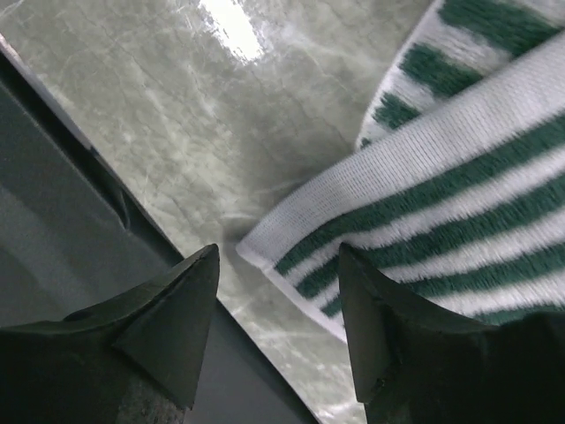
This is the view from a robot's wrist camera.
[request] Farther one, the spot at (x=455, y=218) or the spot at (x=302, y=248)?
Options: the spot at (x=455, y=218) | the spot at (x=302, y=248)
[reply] the spot at (x=302, y=248)
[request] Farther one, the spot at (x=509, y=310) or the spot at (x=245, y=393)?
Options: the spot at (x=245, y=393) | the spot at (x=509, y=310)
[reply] the spot at (x=245, y=393)
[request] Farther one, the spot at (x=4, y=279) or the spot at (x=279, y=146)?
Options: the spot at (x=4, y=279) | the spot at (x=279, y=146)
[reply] the spot at (x=4, y=279)
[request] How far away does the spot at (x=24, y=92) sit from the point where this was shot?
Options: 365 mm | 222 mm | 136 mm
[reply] 136 mm
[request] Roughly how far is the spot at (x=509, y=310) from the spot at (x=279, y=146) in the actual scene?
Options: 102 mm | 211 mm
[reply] 102 mm
